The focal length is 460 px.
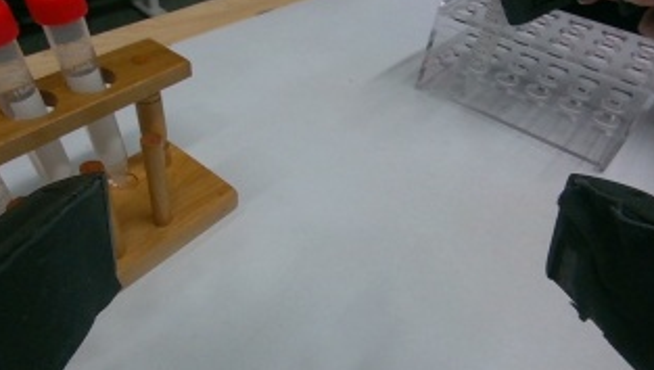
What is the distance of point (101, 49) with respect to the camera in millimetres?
419

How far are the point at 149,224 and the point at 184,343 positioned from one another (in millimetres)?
66

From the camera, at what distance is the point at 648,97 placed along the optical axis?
0.992 ft

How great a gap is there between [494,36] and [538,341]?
0.706 feet

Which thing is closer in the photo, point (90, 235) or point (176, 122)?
point (90, 235)

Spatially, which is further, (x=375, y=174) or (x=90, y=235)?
(x=375, y=174)

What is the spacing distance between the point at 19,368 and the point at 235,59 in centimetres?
36.4

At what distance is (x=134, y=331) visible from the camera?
207mm

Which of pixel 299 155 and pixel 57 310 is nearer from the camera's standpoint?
pixel 57 310

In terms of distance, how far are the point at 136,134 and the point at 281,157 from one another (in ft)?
0.34

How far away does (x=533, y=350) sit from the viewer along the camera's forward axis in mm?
230

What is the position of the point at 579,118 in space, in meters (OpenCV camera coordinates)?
(0.180, -0.048, 0.340)

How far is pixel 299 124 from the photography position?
1.113 ft

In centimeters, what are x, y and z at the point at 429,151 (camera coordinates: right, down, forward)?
(7.3, -2.4, 33.5)

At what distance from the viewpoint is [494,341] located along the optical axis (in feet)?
0.76

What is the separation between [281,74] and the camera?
38.7cm

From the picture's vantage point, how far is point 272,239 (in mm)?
258

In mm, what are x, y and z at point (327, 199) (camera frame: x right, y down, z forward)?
(-1, 9, 287)

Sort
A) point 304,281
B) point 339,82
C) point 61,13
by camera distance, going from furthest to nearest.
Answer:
point 339,82
point 304,281
point 61,13

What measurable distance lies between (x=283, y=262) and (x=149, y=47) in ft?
0.44

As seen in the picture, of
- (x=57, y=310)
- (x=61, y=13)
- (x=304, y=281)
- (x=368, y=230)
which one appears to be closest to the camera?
(x=57, y=310)

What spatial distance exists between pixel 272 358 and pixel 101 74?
0.16 metres

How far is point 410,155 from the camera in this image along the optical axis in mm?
328
